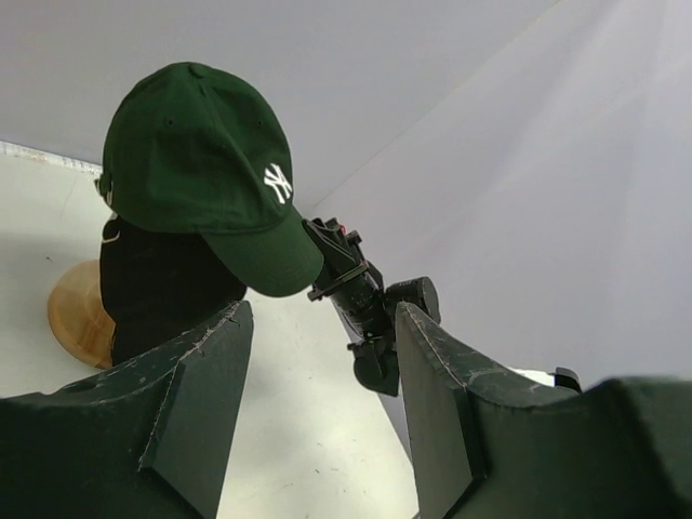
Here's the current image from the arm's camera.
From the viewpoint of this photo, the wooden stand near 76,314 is 49.6 cm away.
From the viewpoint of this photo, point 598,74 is 76.3 cm away.
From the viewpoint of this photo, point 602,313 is 74.2 cm away.
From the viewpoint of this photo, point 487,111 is 87.6 cm away.
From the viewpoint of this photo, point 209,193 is 35.8 cm away.
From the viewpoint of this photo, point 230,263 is 37.8 cm away.
